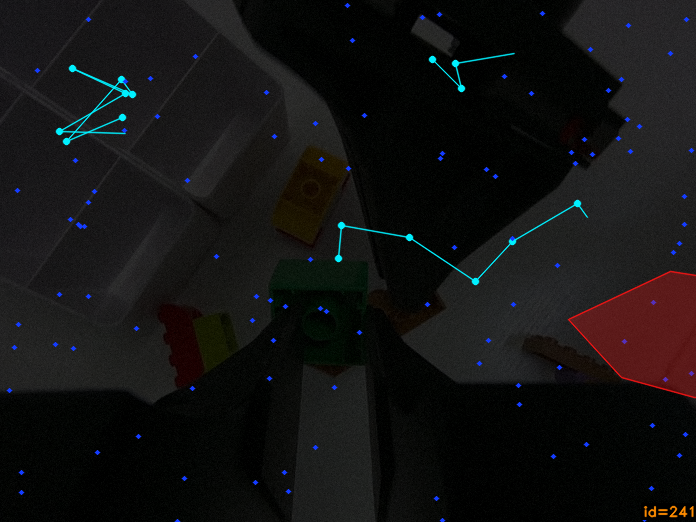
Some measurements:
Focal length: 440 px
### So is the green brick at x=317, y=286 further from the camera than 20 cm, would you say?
No.

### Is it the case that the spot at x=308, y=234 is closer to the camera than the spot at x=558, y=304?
Yes.

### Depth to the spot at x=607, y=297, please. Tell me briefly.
The depth at the spot at x=607, y=297 is 34.7 cm.

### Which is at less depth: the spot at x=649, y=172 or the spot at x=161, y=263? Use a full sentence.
Depth-wise, of the spot at x=649, y=172 and the spot at x=161, y=263, the nearer is the spot at x=161, y=263.

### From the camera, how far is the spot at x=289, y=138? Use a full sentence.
Seen from the camera, the spot at x=289, y=138 lies at a depth of 35.0 cm.

